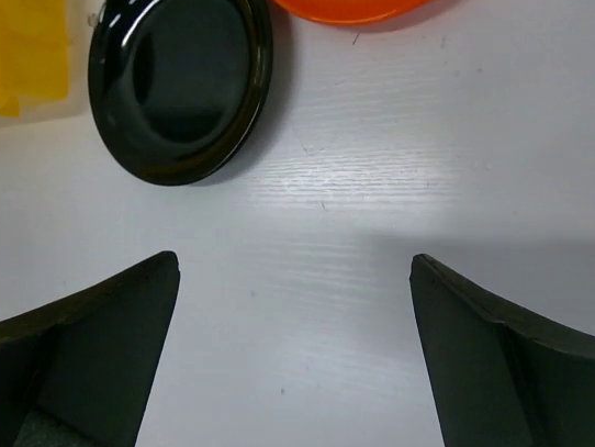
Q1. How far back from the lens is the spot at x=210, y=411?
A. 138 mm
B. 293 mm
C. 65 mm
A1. B. 293 mm

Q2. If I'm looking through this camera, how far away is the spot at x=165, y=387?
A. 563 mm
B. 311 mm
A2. B. 311 mm

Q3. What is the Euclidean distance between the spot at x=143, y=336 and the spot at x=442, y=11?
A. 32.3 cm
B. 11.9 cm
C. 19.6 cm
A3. C. 19.6 cm

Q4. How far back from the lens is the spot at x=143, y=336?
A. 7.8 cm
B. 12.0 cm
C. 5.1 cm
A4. B. 12.0 cm

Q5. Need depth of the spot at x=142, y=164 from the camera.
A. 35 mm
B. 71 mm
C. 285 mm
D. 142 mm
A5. C. 285 mm

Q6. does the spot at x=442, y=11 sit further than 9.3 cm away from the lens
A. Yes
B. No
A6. A. Yes

